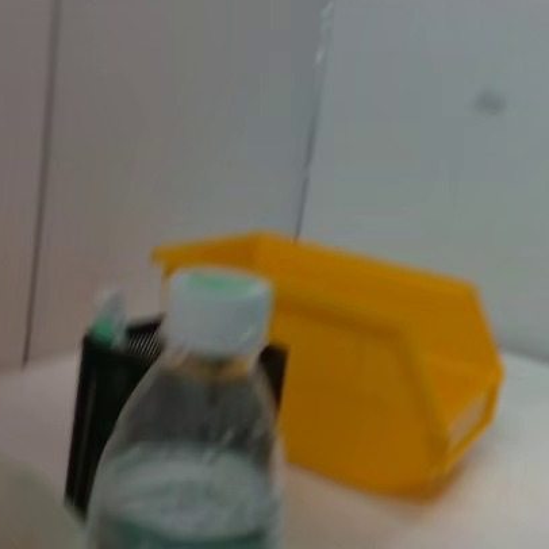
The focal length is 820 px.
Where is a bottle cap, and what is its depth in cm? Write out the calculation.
Location: (218, 315)
Edge pixels: (168, 304), (269, 320)
Span in pixels = √((269 - 168)² + (320 - 304)²) = 102 px
True span ≈ 3.0 cm
Depth = focal length · true span / span in pixels = 820 · 3.0 / 102 = 24.1 cm
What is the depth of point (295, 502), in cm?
47.9
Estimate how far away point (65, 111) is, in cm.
60.1
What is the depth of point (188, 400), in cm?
24.2
